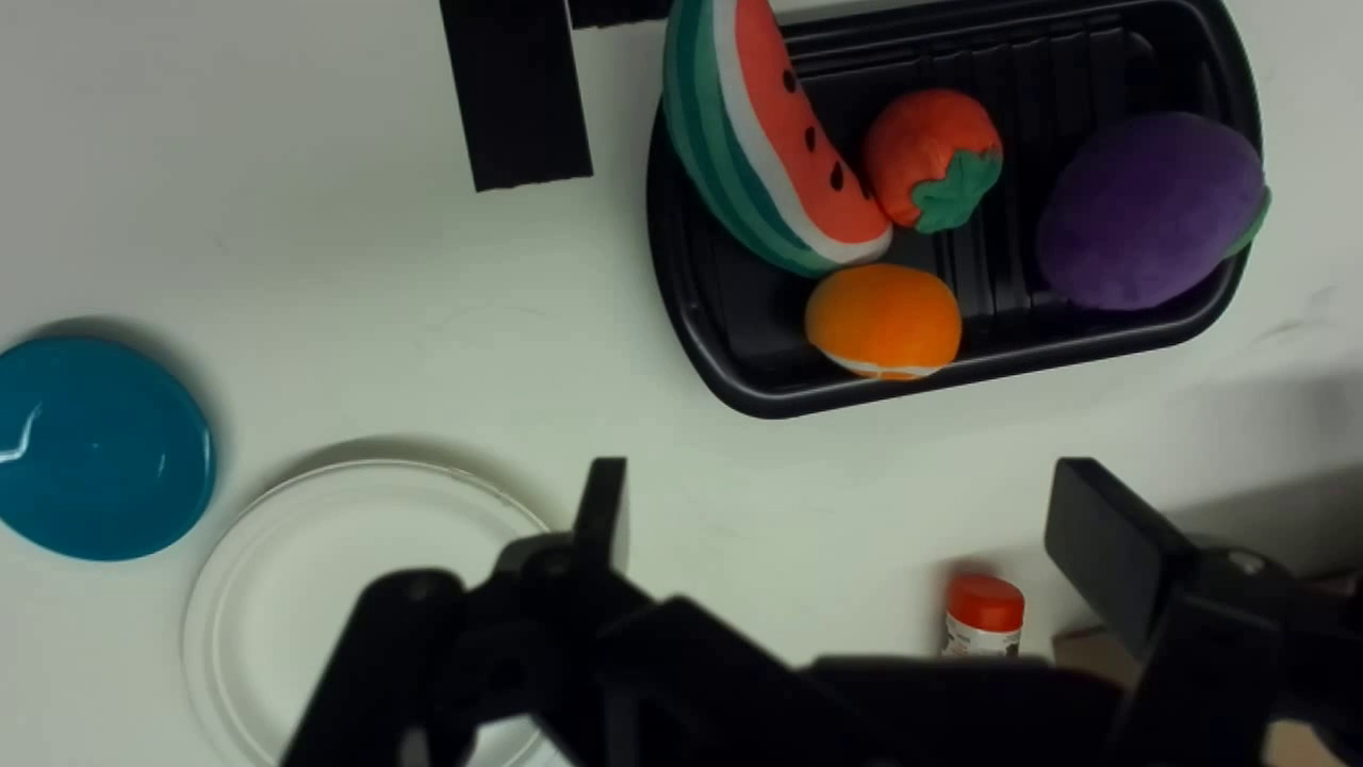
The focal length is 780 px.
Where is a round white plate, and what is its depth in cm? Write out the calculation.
Location: (341, 542)
Edges: (191, 698), (453, 470)
Span in pixels = sqrt((453 - 191)**2 + (698 - 470)**2) = 347 px
Actual span ~ 15.3 cm
Depth = focal length * actual span / span in pixels = 780 * 15.3 / 347 = 34.4 cm
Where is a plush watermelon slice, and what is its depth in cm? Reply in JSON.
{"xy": [755, 140], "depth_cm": 26.4}
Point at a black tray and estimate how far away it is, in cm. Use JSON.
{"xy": [1021, 361], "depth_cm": 33.5}
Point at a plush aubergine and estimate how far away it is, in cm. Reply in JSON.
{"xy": [1146, 213], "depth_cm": 29.2}
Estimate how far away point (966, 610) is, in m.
0.362
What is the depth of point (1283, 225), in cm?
36.4
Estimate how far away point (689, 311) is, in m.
0.319
